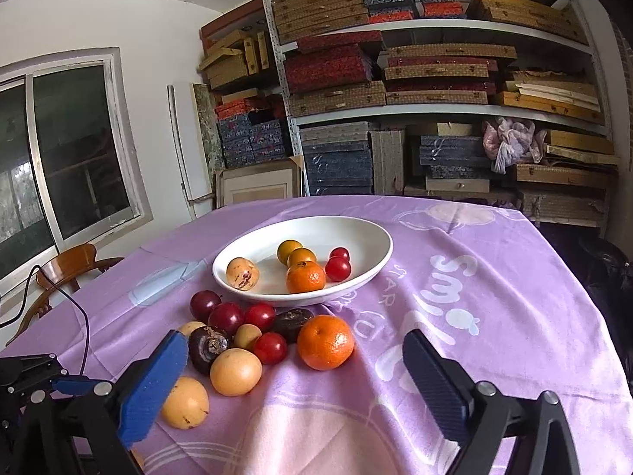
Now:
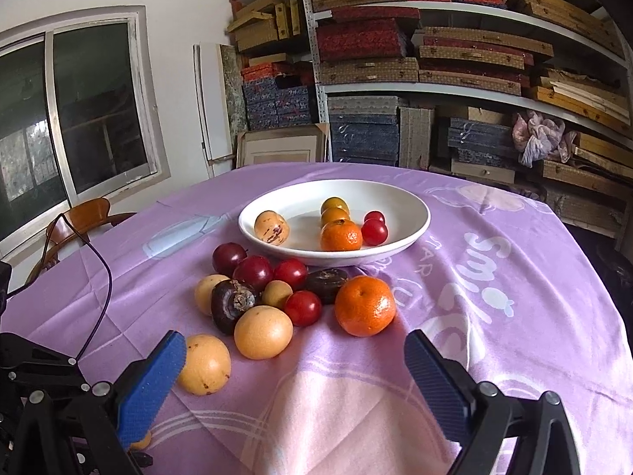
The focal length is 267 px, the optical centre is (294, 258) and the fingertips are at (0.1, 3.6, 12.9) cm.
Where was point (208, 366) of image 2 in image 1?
[187, 404]
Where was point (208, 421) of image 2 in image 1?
[191, 451]
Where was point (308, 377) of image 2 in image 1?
[274, 410]
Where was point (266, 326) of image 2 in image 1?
[236, 367]
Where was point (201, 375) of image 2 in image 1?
[182, 413]
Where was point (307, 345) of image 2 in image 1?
[274, 381]
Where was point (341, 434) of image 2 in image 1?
[307, 457]
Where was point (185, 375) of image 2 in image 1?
[169, 411]
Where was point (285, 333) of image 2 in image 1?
[254, 372]
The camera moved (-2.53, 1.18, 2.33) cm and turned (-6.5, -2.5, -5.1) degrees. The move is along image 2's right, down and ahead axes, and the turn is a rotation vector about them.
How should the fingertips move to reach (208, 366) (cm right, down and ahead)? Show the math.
Same point in image 1: (187, 404)
Lens distortion: too large to triangulate
Depth by eye: about 16.4 cm
Right of the camera: about -5.9 cm
Down from the camera: about 7.4 cm
From the fingertips = (right, down, depth) - fingertips = (-5.9, 7.4, 16.4) - (0.1, 3.6, 12.9) = (-6.0, 3.8, 3.5) cm
Would closing now pinch that exact spot? no
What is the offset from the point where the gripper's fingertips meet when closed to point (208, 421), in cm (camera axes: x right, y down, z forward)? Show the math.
Same point in image 1: (191, 451)
Lens distortion: too large to triangulate
Depth by eye: about 15.1 cm
Right of the camera: about -5.9 cm
Down from the camera: about 11.2 cm
From the fingertips = (right, down, depth) - fingertips = (-5.9, 11.2, 15.1) - (0.1, 3.6, 12.9) = (-6.0, 7.6, 2.2) cm
Would closing now pinch that exact spot? no
